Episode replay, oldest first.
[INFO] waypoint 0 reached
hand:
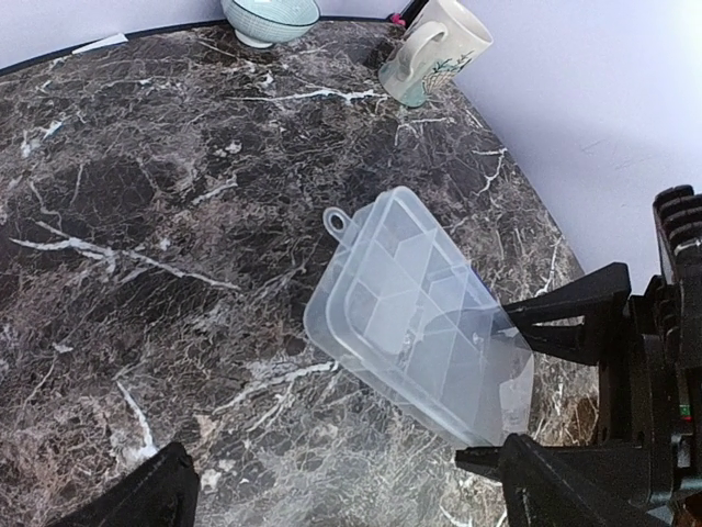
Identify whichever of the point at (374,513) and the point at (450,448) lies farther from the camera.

The point at (450,448).

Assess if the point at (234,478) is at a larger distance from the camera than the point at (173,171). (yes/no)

No.

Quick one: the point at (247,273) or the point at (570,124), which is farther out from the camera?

The point at (570,124).

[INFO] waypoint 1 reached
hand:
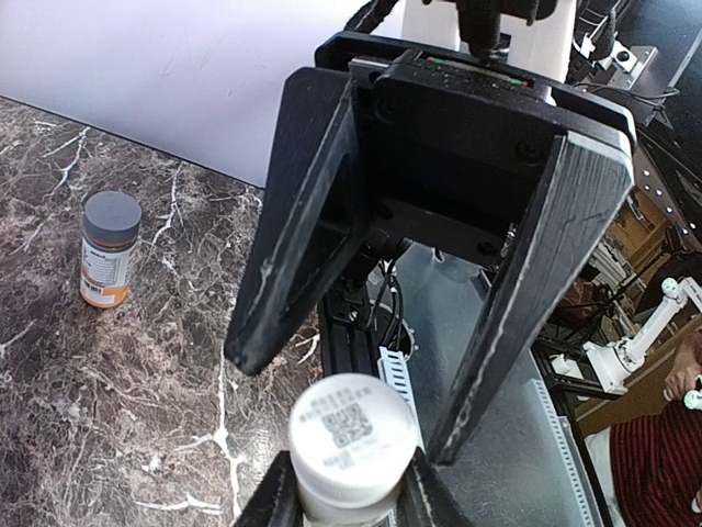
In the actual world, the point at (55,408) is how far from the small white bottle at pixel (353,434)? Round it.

About 0.30 metres.

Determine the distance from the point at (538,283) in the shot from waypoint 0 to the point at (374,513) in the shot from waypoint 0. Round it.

About 0.36 metres.

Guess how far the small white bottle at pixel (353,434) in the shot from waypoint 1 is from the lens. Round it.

About 0.07 metres.

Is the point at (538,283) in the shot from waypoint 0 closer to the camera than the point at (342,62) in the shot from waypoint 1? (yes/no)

No.

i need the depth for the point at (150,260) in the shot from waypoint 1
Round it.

About 0.39 metres.

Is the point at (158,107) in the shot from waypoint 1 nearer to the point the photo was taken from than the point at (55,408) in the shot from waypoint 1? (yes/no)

No.

